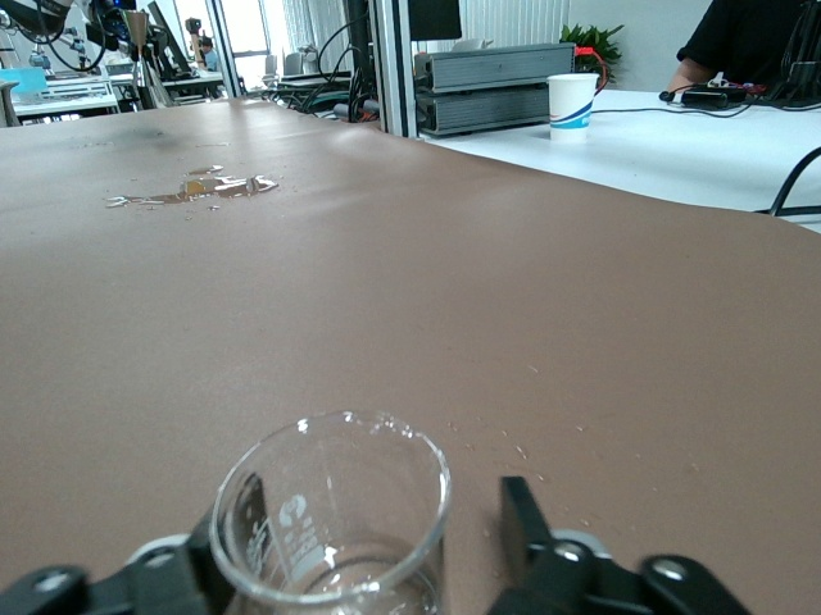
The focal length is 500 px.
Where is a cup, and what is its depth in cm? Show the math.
Location: (329, 518)
Edges: (213, 513), (447, 513)
Apparent size = 447 - 213 = 234 px
Actual size: about 6.9 cm
Distance from the camera = focal length * actual size / apparent size = 500 * 6.9 / 234 = 14.7 cm
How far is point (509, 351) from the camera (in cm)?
24.2
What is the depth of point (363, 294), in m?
0.309
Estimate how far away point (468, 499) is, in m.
0.168
